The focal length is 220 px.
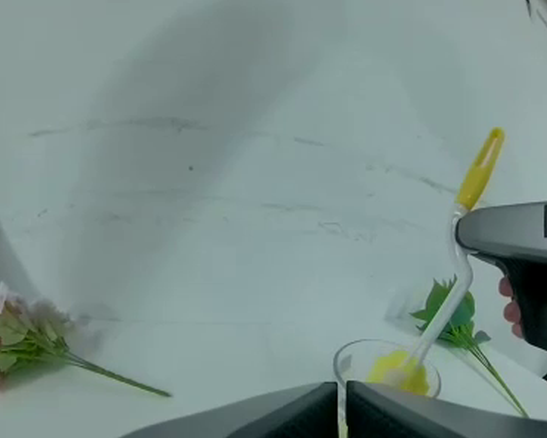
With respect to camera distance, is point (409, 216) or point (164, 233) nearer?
point (164, 233)

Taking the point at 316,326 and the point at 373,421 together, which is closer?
the point at 373,421

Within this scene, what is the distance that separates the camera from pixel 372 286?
0.40 metres

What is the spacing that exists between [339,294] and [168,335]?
326mm

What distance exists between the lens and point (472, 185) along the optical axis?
0.12 meters

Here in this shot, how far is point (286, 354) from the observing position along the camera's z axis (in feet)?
1.24

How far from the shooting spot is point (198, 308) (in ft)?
1.22

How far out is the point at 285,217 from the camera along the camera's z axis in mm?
379

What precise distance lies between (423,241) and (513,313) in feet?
1.19

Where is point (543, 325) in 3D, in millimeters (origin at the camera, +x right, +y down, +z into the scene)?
(171, 60, 64)

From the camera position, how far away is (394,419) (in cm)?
4.8

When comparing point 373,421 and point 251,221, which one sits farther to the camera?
point 251,221

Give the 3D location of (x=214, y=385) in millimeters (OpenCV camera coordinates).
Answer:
(-112, 257, 305)

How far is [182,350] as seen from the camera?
366 mm

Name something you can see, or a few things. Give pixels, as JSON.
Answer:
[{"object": "cup", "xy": [357, 359]}]

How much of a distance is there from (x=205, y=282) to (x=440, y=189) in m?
0.51

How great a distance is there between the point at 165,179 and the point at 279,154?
0.18 metres

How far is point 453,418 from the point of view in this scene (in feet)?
0.12
